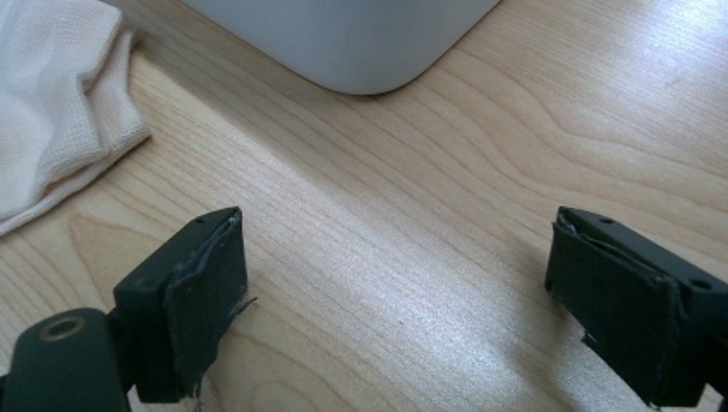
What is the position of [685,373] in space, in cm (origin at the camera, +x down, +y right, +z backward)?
(2.7, 5.1, -5.9)

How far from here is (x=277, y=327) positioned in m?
0.097

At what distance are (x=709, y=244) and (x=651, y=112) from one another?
0.162 feet

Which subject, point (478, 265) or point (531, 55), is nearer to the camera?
point (478, 265)

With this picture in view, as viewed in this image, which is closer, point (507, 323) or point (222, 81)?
point (507, 323)

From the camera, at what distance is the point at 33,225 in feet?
0.365

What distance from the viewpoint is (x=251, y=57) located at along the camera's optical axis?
0.144 metres

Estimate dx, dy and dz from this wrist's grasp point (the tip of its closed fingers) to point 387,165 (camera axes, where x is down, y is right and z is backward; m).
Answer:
(-0.019, -0.001, -0.007)

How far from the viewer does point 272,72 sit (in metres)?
0.140

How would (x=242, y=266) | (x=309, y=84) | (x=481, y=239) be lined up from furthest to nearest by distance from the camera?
(x=309, y=84) > (x=481, y=239) > (x=242, y=266)

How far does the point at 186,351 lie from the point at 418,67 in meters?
0.109

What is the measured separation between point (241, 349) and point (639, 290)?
3.41 inches

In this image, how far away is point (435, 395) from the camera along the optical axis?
3.51 inches

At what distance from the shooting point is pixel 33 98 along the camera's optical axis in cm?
12.1

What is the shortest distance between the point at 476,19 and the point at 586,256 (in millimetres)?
109

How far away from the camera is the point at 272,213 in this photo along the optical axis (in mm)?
112

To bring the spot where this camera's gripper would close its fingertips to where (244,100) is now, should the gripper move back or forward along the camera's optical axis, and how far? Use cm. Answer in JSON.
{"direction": "forward", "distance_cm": 2.1}

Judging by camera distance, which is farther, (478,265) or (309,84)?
(309,84)

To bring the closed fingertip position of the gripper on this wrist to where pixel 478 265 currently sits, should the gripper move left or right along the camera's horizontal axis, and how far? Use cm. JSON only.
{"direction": "right", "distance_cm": 2.3}

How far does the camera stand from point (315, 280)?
103mm

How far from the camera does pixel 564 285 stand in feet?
0.267

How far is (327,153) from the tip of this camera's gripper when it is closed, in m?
0.033

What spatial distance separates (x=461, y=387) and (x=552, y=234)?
5.1cm

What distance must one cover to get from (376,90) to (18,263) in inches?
4.70

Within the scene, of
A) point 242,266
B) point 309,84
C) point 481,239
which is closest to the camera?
point 242,266

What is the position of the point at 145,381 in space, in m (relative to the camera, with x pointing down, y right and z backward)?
(0.029, -0.036, -0.061)

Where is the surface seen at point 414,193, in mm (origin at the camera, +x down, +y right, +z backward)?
(-4, 16, -115)
